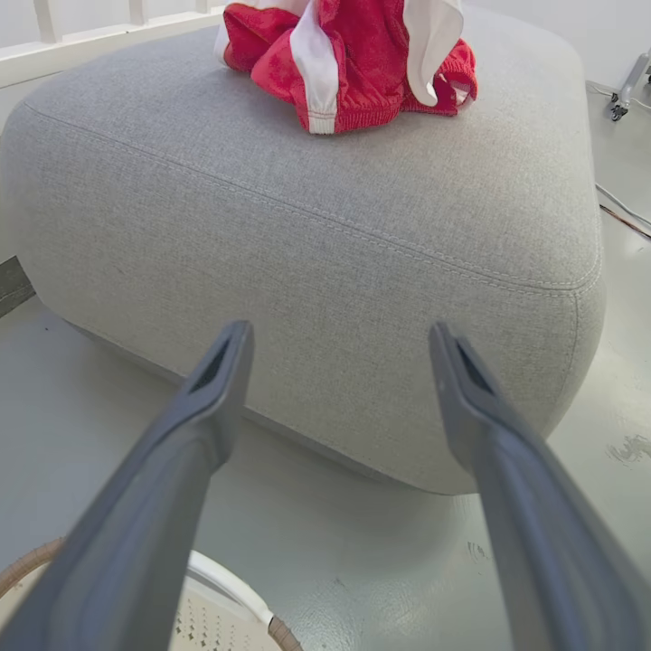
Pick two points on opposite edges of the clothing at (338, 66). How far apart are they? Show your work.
Actual size ≈ 19.8 cm
Opposite edges: (230, 66), (474, 66)
Size in the image = 474 − 230 = 244 px
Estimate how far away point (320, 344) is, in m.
0.324
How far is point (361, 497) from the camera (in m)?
0.486
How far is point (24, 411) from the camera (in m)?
0.487
